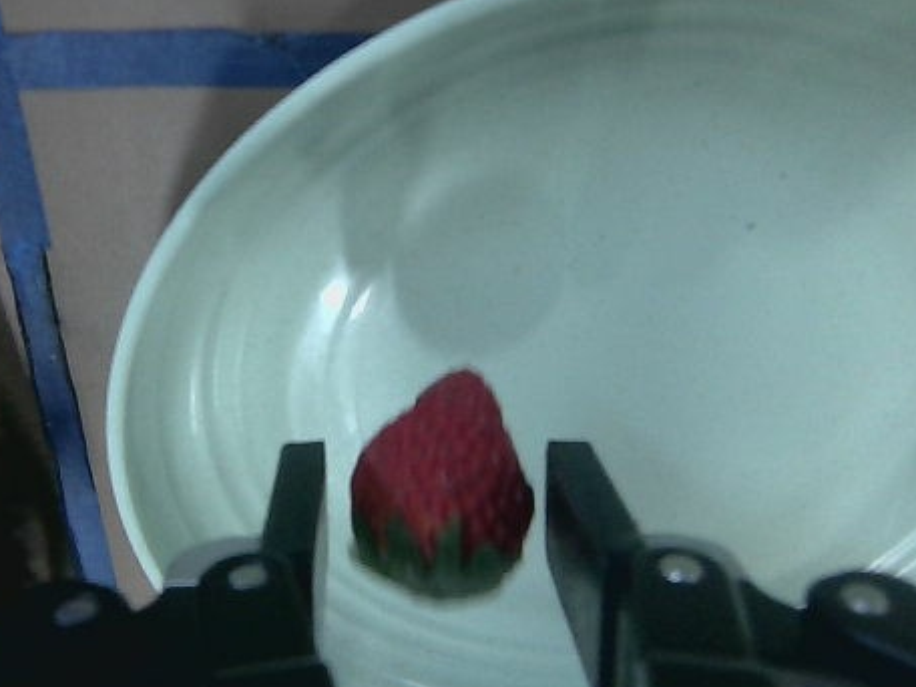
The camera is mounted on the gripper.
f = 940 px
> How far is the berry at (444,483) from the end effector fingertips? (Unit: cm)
1.9 centimetres, roughly.
